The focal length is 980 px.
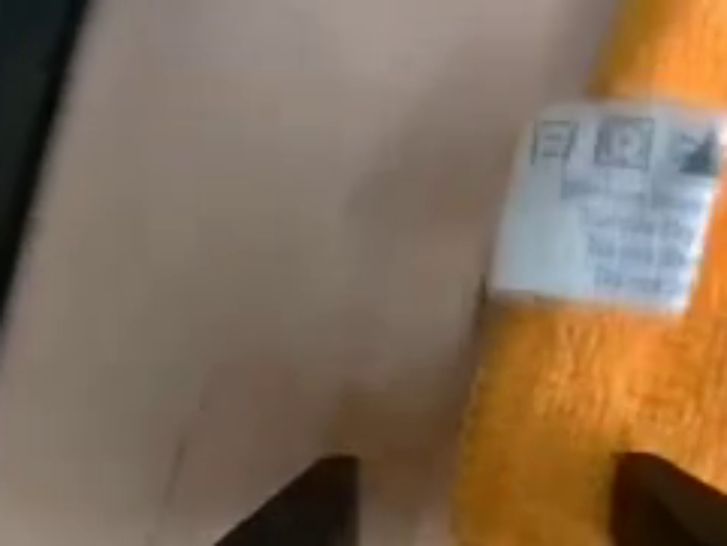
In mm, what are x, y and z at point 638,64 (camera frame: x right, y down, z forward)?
(30, -23, 107)

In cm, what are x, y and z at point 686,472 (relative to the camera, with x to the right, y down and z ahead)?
(3.3, 2.0, 9.8)

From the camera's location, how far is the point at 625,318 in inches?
4.14

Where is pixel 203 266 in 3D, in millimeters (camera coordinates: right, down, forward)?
(-18, -1, 111)

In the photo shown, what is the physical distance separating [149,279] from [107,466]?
22 mm

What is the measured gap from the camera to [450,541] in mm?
110

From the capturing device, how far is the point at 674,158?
0.100m

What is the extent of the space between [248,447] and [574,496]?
37mm

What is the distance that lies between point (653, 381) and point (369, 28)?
5.0 cm

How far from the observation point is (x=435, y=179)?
4.32 inches

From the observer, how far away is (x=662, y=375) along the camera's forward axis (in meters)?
0.107

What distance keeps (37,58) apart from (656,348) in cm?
7.5

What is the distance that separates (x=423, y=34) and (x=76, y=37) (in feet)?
0.126

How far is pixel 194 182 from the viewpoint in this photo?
0.364 feet

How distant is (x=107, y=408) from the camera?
4.40 inches

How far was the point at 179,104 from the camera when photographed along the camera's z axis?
111 millimetres

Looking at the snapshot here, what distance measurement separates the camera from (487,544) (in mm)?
108

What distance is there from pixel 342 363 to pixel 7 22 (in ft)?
0.171
